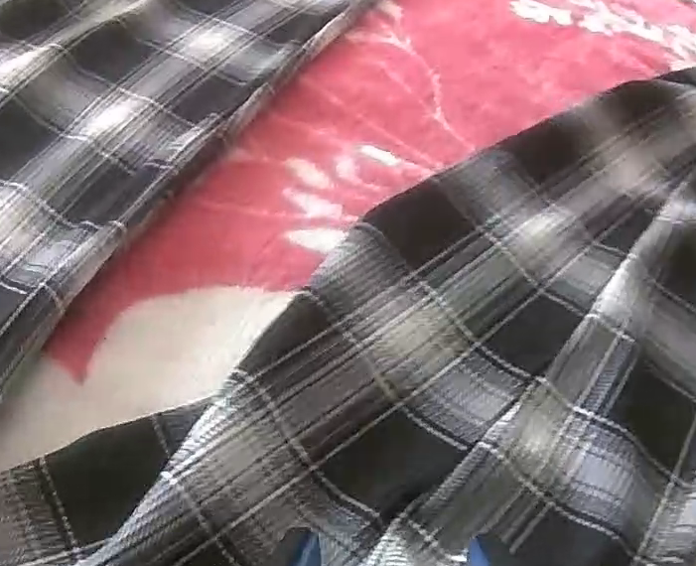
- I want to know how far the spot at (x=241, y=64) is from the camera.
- 27.8 centimetres.
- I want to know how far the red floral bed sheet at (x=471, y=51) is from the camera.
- 31.2 centimetres.
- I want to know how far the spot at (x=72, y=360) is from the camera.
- 18.5 centimetres.
